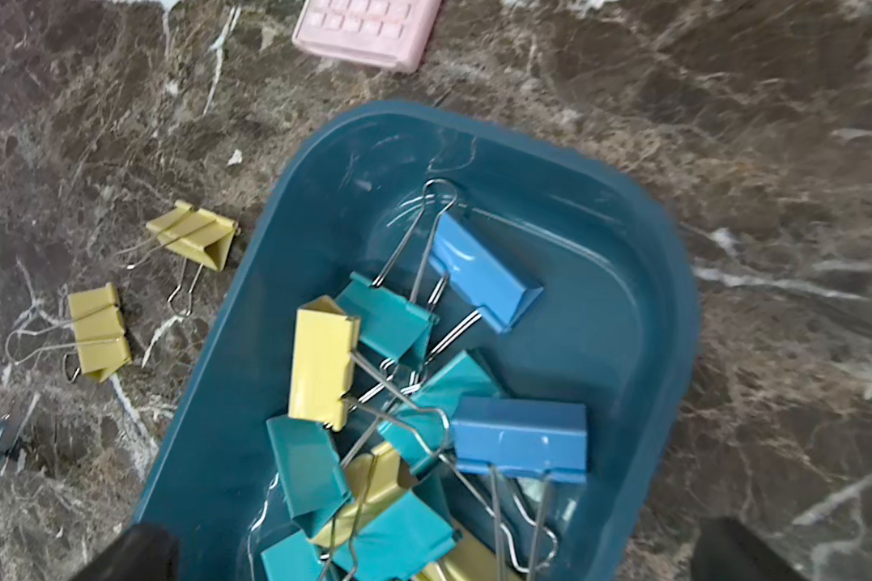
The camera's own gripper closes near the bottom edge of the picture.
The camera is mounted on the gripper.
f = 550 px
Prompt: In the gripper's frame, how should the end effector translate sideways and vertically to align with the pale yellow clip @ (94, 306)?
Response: left: 8 inches, then down: 4 inches

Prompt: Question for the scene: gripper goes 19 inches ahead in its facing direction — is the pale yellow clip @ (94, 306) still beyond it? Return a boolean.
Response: false

